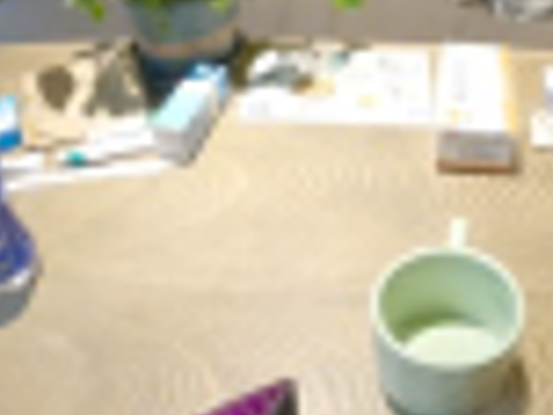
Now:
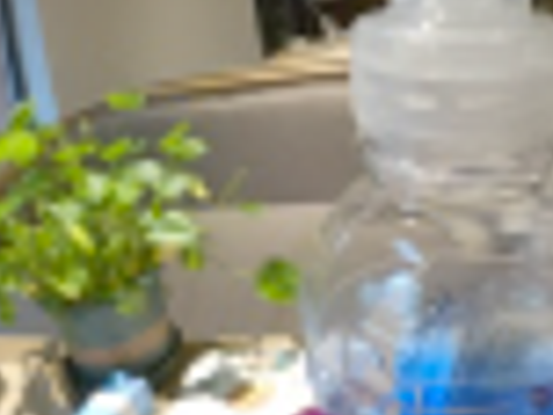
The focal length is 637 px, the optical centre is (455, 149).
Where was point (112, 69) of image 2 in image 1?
out of view
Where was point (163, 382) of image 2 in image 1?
[229, 75]
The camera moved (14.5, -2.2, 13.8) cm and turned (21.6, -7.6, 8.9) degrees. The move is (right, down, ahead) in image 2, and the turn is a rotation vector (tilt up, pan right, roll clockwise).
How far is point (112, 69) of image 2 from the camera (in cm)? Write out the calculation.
Same point in image 1: out of view, so can't triangulate
Estimated depth ≈ 207.0 cm
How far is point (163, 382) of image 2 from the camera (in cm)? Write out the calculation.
Same point in image 1: (229, 75)
Lens distortion: too large to triangulate
Estimated depth ≈ 58.4 cm
